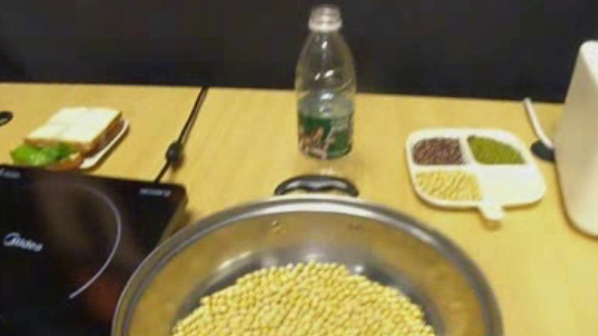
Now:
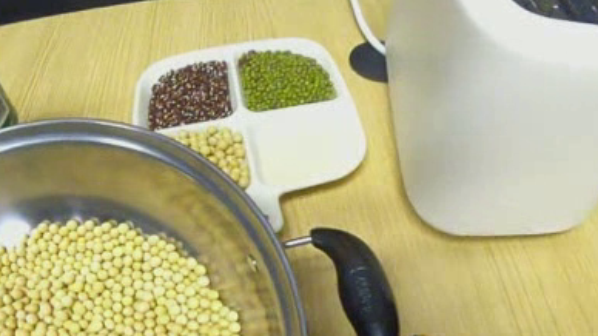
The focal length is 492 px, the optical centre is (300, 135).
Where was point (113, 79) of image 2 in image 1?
[388, 136]
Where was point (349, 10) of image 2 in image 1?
[529, 121]
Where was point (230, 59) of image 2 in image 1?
[461, 137]
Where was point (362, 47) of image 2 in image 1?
[538, 143]
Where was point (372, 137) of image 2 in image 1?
[547, 187]
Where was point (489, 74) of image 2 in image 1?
out of view
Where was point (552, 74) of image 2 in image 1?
out of view
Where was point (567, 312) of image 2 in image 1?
out of view
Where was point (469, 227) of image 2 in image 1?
out of view
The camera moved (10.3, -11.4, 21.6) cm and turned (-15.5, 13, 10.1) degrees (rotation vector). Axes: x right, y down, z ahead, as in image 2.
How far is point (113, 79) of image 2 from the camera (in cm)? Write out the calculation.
Match in image 1: (388, 136)
Lens distortion: too large to triangulate
Depth by eye ≈ 37.9 cm
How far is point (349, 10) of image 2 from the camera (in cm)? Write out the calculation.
Match in image 1: (529, 121)
Lens distortion: too large to triangulate
Depth by eye ≈ 45.5 cm
